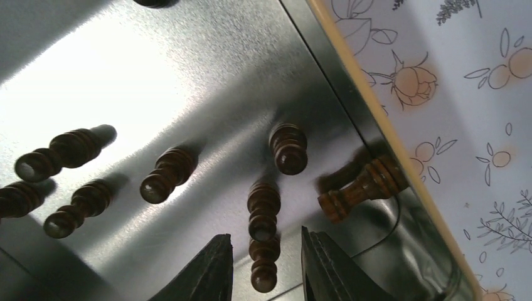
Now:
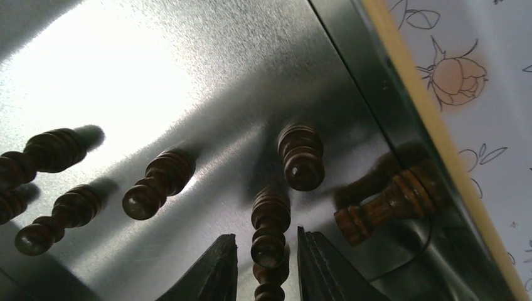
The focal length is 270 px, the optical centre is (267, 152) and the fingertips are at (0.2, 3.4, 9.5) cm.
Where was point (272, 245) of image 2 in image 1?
[266, 222]
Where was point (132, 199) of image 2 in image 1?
[147, 186]
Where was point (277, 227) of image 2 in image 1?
[270, 208]
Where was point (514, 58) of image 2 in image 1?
[457, 67]
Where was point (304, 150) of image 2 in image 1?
[291, 142]
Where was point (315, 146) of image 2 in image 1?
[300, 139]
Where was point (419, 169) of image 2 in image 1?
[385, 157]
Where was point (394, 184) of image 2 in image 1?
[365, 171]
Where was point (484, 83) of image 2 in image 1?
[435, 87]
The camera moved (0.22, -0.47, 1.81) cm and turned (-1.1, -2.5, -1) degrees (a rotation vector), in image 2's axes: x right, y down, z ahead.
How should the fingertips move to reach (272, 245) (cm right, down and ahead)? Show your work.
Same point in image 1: (266, 222)
Lens distortion: small
With the camera's turn undone = (266, 222) rotated by (1.1, 2.5, 1) degrees = (277, 217)
Parallax in y = 217 - 245 = -28 px
Pixels from centre = 217 - 152 = 65 px
Depth = (focal length · move down - pixels from centre · move ahead) / parallax = (270 · (-0.47) - 65 · 1.81) / (-28) = (-126.9 - 117.65) / (-28) = -244.55 / (-28) = 8.7 cm
Right of the camera = (x - centre x) · depth / focal length = (272 - 267) · 8.7 / 270 = 0.2 cm
Down from the camera = (y - centre y) · depth / focal length = (245 - 152) · 8.7 / 270 = 3.0 cm
Offset = (right, down, depth) - fingertips = (0.2, 3.0, 8.7) - (0.2, 3.4, 9.5) = (0.0, -0.4, -0.8) cm
Is that point where the fingertips would close? yes
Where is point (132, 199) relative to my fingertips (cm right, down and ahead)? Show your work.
Same point in image 1: (147, 186)
Lens distortion: small
With the camera's turn undone = (147, 186) rotated by (1.1, 2.5, 1) degrees = (161, 178)
Parallax in x = 161 - 132 = 29 px
Pixels from centre = 161 - 267 = -106 px
Depth = (focal length · move right - pixels from centre · move ahead) / parallax = (270 · 0.22 - (-106) · 1.81) / 29 = (59.4 - (-191.86)) / 29 = 251.26 / 29 = 8.7 cm
Right of the camera = (x - centre x) · depth / focal length = (132 - 267) · 8.7 / 270 = -4.3 cm
Down from the camera = (y - centre y) · depth / focal length = (199 - 152) · 8.7 / 270 = 1.5 cm
Offset = (right, down, depth) - fingertips = (-4.3, 1.5, 8.7) - (0.2, 3.4, 9.5) = (-4.5, -1.9, -0.8) cm
Is that point where the fingertips would close? no
